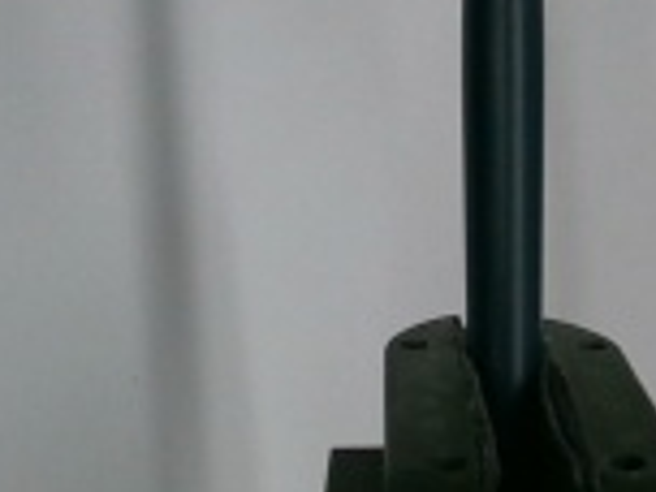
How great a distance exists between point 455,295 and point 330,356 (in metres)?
0.029

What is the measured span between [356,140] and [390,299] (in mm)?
31

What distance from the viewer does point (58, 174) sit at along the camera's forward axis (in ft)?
0.534

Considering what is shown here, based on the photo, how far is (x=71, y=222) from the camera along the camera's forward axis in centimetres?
16.2

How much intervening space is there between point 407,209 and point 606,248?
46mm

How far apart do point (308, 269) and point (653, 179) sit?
0.083 metres

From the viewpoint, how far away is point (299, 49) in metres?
0.182

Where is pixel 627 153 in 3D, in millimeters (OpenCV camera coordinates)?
(66, -20, 202)

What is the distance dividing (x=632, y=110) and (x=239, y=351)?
0.103 m

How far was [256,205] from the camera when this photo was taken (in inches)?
6.80

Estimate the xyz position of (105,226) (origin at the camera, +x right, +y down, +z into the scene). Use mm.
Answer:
(-37, -3, 163)

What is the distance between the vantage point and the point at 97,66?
6.64 inches

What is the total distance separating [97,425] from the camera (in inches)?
6.14

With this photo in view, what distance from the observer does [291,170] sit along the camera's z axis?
17.6 centimetres

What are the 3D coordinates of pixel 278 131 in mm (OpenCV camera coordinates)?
(-9, -21, 177)

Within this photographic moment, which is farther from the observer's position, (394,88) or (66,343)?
(394,88)

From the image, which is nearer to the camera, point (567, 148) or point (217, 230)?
point (217, 230)

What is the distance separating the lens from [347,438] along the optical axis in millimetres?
169

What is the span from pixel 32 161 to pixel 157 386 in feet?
0.139

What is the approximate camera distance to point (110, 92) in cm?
16.8
